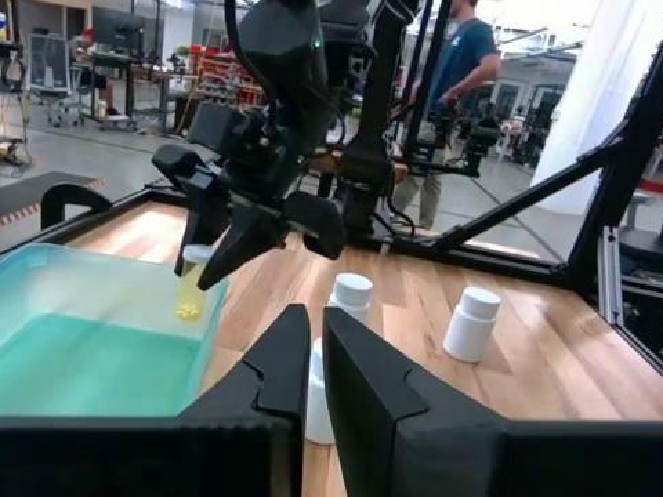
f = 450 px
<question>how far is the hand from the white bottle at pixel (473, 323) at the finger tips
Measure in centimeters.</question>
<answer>Roughly 39.6 cm</answer>
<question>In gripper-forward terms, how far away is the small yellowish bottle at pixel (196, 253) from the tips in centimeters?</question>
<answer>Roughly 25.6 cm</answer>
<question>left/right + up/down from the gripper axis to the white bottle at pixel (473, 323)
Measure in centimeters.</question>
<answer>18.7 cm to the right, 16.7 cm down</answer>
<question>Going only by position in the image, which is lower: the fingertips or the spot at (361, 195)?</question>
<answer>The fingertips</answer>
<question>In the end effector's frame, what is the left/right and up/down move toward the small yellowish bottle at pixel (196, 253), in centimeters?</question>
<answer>7.9 cm to the left, 7.3 cm down</answer>
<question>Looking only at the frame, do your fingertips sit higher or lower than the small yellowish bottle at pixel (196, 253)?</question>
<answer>Lower</answer>
